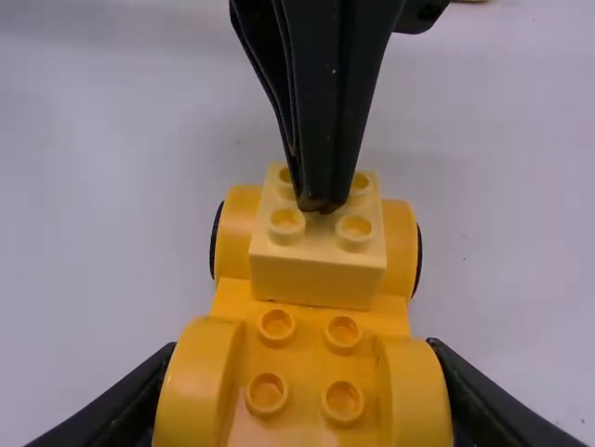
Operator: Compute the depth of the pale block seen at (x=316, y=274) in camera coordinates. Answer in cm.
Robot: 8.6 cm
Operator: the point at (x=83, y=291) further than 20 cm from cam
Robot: no
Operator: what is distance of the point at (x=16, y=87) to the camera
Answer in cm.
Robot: 20.5 cm
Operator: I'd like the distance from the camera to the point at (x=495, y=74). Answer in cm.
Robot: 24.9 cm
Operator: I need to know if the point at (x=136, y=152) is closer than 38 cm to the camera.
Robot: yes
